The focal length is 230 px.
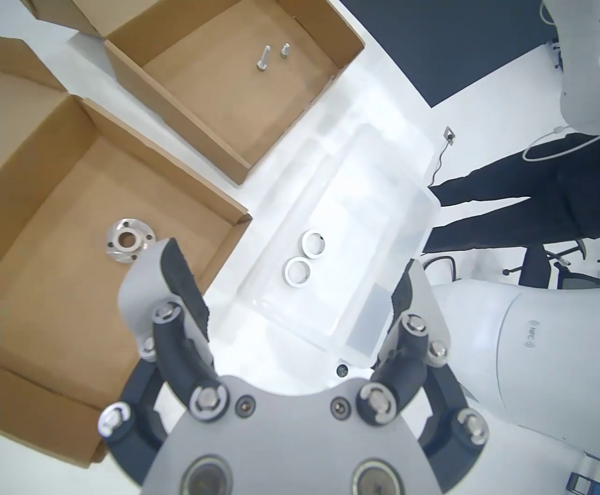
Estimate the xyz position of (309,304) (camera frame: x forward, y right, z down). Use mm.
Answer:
(370, 29, 89)

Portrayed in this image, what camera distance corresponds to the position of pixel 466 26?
70.5 cm

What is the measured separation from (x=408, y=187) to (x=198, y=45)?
1.306ft

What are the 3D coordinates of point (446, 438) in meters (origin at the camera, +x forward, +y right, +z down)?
(0.060, 0.045, 0.055)

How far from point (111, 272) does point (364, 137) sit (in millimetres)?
390

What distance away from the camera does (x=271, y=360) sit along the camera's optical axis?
1.124 ft

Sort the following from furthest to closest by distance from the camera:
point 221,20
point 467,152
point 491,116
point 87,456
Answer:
point 491,116
point 467,152
point 221,20
point 87,456

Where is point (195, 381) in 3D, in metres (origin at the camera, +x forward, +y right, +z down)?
(0.065, -0.029, 0.039)

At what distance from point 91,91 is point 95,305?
0.274 metres

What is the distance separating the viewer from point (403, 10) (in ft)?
2.512

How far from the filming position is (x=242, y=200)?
13.28 inches

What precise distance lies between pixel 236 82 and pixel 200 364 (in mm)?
406

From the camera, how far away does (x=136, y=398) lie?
0.229ft

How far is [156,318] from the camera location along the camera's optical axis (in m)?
0.074

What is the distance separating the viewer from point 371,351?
0.299 meters

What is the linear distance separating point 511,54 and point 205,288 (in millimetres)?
1237

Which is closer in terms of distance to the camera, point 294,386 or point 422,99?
point 294,386

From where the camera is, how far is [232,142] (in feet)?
1.085

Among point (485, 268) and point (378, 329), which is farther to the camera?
point (485, 268)

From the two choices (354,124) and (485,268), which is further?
(485,268)

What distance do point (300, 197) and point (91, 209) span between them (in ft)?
0.944

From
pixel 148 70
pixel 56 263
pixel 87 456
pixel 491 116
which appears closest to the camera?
pixel 87 456

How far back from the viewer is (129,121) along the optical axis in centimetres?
28.4
